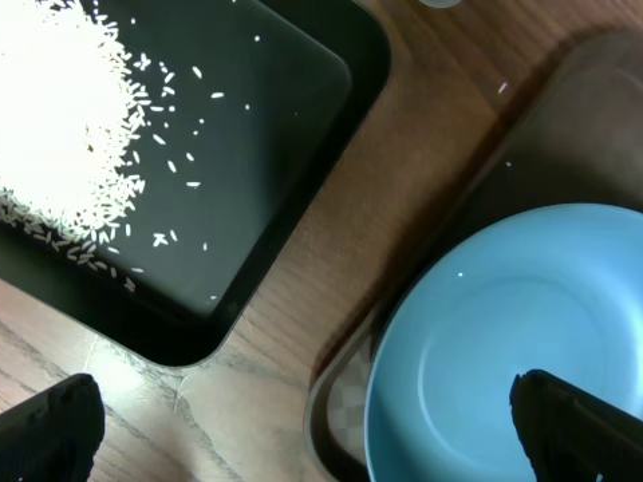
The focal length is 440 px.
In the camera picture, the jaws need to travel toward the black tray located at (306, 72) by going up.
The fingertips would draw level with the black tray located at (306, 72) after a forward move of 17.3 cm.
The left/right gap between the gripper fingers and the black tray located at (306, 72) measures 0.1 cm right.
